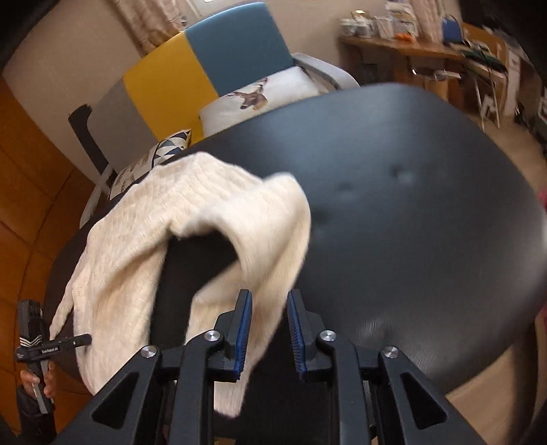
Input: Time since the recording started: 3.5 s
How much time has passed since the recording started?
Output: 3.5 s have passed since the recording started.
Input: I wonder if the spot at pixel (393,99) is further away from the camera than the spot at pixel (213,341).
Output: yes
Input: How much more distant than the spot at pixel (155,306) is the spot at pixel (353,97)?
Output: 0.078 m
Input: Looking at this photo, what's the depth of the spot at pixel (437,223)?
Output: 0.159 m
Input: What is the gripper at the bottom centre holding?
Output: Nothing, its fingers are open.
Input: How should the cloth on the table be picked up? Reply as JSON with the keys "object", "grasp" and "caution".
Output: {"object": "cloth", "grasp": "pinch a raised fold between the fingers", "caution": "lift slowly so the loose ends do not snag or drag"}
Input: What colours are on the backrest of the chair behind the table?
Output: The backrest is blue, yellow and grey.
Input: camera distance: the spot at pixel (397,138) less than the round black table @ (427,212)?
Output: no
